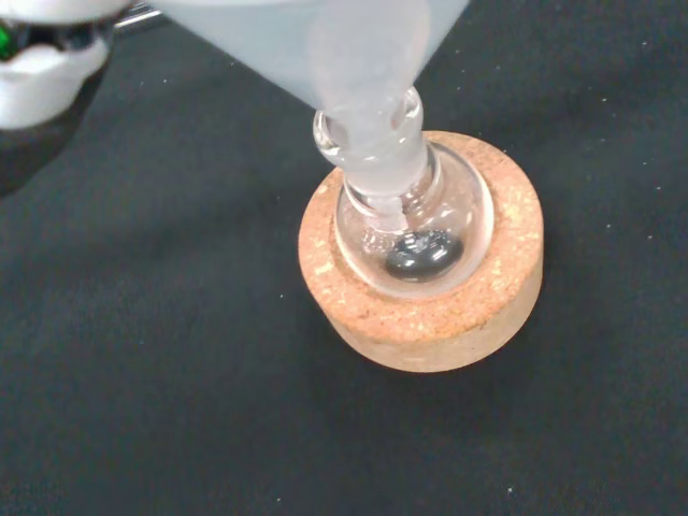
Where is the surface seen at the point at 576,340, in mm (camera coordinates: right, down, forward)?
(73, 26, 209)

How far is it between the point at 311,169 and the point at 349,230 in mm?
73

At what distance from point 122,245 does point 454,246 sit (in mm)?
144

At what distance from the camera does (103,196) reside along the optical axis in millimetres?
286

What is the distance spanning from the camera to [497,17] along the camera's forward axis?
0.929ft

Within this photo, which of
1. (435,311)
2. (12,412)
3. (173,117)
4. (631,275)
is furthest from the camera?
(173,117)

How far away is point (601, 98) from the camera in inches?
9.90

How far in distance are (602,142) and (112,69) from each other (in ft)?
0.76

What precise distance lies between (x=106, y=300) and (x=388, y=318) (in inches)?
4.89

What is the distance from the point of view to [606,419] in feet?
0.64

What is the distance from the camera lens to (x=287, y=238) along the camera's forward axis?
0.25m

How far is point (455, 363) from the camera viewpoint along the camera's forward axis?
20.8 cm

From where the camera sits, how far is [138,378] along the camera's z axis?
0.785 ft

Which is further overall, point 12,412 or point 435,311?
point 12,412

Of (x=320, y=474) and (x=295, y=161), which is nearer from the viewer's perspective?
(x=320, y=474)

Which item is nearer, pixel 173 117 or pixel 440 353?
pixel 440 353

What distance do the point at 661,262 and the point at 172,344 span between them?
17.1 cm

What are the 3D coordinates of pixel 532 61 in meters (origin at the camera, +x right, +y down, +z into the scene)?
(0.075, -0.080, 0.268)

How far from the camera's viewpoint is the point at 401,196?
7.34 inches

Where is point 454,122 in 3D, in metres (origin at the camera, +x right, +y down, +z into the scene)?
(0.043, -0.055, 0.262)

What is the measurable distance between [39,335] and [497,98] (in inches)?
7.99

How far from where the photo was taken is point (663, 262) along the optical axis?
0.705 ft

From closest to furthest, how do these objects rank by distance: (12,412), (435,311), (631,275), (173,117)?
(435,311), (631,275), (12,412), (173,117)
